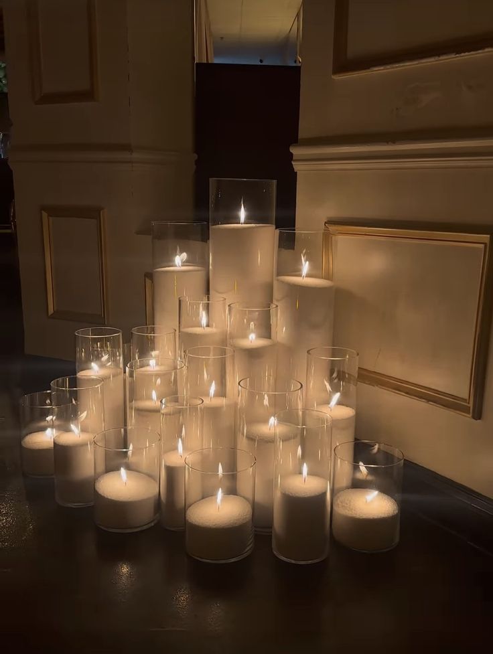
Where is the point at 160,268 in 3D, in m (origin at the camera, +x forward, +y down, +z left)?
(1.42, -0.14, 0.20)

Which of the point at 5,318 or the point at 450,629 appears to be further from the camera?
the point at 5,318

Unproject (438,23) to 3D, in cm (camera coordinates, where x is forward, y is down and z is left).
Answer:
(108, -54, -34)

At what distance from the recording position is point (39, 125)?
1.84m

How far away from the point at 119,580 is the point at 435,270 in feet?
2.51

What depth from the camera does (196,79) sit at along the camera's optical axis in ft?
6.62

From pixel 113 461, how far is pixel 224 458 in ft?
0.63

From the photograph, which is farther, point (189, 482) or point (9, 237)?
point (9, 237)

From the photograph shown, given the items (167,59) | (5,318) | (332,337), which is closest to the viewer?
(332,337)

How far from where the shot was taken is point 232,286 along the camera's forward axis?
1341 millimetres

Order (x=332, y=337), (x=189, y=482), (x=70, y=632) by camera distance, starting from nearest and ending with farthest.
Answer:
(x=70, y=632) → (x=189, y=482) → (x=332, y=337)

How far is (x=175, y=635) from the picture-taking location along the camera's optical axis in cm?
80

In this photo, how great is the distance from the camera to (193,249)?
1.44m

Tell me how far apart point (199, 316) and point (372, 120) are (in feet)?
1.73

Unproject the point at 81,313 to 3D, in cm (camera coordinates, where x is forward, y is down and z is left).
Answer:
(192, -4, 52)

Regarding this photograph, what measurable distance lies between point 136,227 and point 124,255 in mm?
91

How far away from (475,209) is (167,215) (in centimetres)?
107

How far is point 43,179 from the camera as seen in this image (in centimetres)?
188

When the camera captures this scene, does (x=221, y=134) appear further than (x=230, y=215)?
Yes

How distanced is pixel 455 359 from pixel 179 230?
68 cm

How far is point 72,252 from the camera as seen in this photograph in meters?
1.89

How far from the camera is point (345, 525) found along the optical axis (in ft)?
3.29

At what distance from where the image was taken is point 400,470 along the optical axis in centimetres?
101
